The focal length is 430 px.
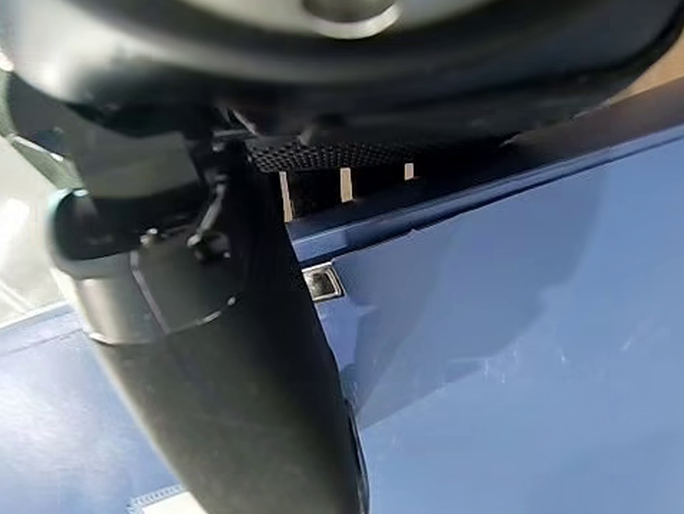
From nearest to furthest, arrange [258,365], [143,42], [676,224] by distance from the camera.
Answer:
[143,42], [258,365], [676,224]

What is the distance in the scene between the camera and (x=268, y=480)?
0.261 feet

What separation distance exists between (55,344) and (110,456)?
41 mm

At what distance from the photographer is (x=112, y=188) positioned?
63mm

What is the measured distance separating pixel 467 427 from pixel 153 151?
11.5 centimetres

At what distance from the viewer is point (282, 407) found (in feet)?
0.247

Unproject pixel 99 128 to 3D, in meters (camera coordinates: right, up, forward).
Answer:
(-0.033, 0.018, 0.060)

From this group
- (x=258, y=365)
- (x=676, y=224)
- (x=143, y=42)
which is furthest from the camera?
(x=676, y=224)

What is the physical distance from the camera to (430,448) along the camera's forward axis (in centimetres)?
13.2

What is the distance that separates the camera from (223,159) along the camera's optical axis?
0.064 metres

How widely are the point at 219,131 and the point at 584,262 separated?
101mm

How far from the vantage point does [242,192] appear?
0.065m

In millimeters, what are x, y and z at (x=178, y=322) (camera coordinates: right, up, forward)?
(-26, -10, 66)

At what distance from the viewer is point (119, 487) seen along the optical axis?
13.5 centimetres

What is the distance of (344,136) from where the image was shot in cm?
6.2

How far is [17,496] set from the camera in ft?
0.447

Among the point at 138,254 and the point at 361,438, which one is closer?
the point at 138,254

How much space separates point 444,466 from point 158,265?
4.39 inches

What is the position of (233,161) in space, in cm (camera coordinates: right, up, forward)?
(-1.6, 1.4, 6.5)

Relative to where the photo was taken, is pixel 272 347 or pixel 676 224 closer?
pixel 272 347

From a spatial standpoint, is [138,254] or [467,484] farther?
[467,484]

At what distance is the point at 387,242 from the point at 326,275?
18mm

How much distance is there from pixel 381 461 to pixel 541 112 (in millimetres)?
110
